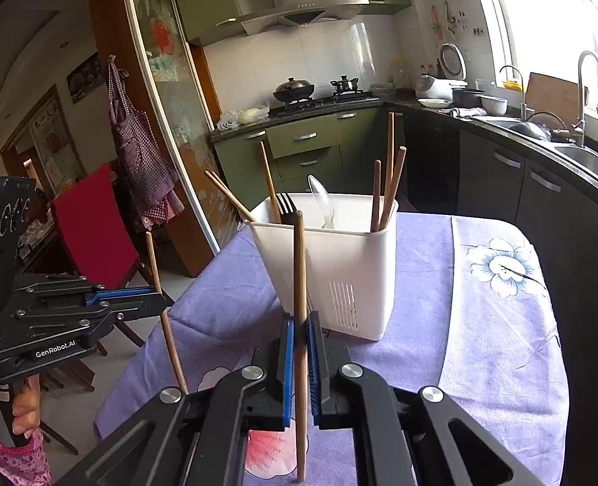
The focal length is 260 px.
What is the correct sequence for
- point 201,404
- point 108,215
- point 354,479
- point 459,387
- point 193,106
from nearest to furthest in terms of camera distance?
1. point 201,404
2. point 354,479
3. point 459,387
4. point 108,215
5. point 193,106

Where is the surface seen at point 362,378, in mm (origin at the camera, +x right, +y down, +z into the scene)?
(20, 42, 71)

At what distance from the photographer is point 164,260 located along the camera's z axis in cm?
200.4

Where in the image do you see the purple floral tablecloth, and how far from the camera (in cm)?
[458, 318], 26.9 cm

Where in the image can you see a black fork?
(284, 207)

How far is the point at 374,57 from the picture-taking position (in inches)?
72.38

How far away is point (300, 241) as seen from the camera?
0.14 metres

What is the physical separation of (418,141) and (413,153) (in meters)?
0.14

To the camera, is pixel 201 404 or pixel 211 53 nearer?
pixel 201 404

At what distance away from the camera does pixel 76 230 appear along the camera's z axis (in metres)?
0.81

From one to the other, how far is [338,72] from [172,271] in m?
2.16

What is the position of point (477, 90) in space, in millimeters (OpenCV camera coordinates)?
(983, -864, 1000)

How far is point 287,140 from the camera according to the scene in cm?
162.5

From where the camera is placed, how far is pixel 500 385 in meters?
0.18

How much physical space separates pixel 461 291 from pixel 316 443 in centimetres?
26.3

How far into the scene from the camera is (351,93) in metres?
1.78

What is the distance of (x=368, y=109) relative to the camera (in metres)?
1.61

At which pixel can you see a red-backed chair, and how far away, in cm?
(90, 233), 90.0 cm

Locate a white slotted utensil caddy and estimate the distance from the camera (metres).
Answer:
[353,259], 0.213 metres

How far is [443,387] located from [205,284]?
403 mm

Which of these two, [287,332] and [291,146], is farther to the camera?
[291,146]
